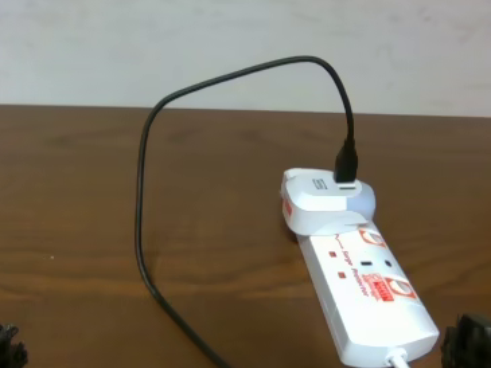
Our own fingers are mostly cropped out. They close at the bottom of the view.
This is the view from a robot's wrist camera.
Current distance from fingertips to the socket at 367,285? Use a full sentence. Distance from the claw tips to the socket at 367,285 is estimated at 229 millimeters.
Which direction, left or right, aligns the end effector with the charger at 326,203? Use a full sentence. To center on the charger at 326,203, the arm must translate right.
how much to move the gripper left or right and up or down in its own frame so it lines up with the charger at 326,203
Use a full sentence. To center the charger at 326,203 on the tool axis, the gripper moves 79 millimeters right and 71 millimeters down.
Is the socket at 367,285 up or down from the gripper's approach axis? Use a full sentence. To aim directly at the socket at 367,285, the end effector must shift, in its own frame, down.
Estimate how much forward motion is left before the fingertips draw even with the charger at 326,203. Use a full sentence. The axial distance from the jaws to the charger at 326,203 is 236 millimeters.
